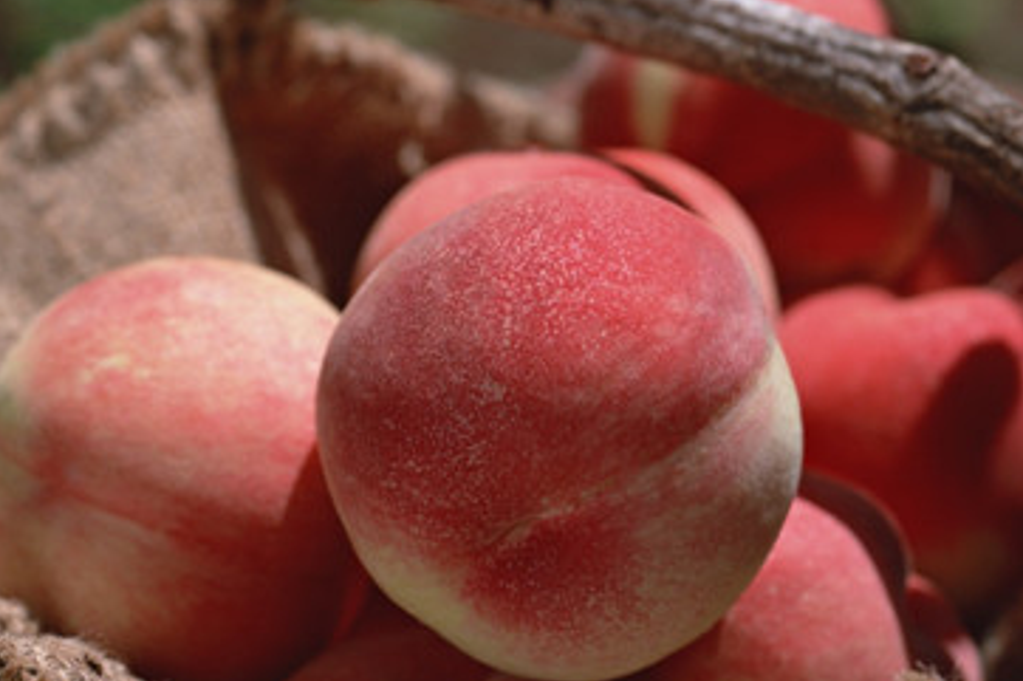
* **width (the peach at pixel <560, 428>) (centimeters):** 7.5
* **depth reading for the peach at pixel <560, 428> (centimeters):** 32.6
